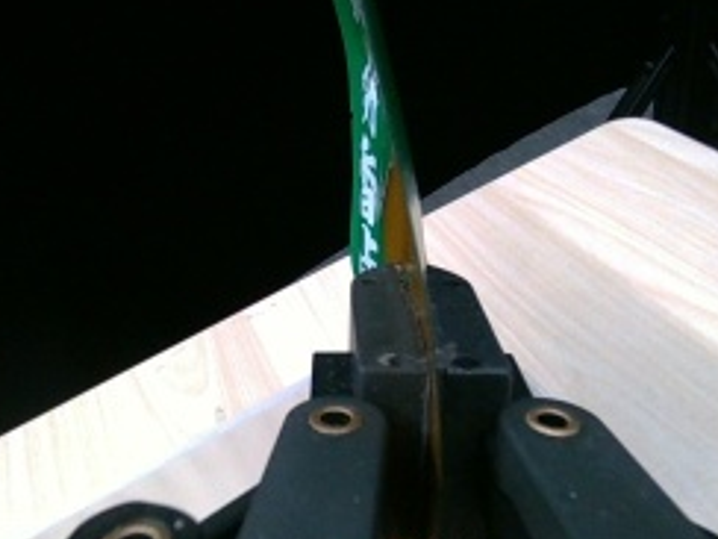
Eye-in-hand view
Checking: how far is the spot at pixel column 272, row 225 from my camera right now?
0.98 metres
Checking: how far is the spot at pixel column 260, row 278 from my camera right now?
1.02 metres
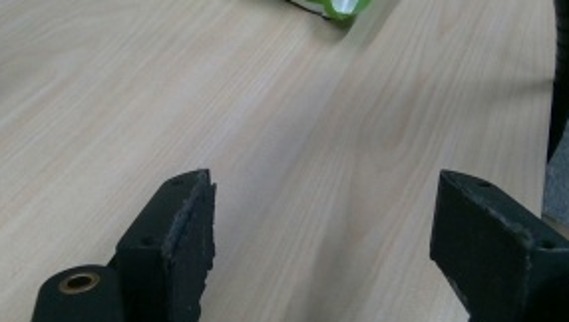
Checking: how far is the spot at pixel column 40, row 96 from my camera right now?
0.20 metres
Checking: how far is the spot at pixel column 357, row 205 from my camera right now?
0.18 metres
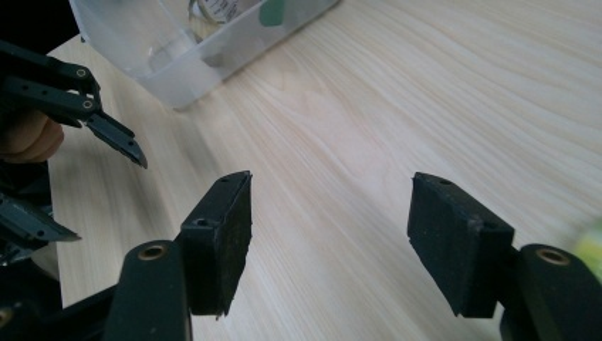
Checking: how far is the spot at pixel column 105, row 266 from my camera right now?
0.24 metres
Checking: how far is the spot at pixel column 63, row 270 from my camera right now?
0.25 metres
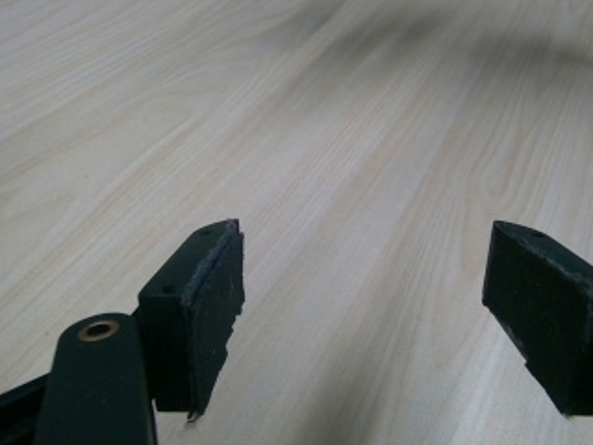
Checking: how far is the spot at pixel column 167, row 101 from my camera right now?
0.23 metres
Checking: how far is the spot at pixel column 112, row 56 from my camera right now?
0.25 metres
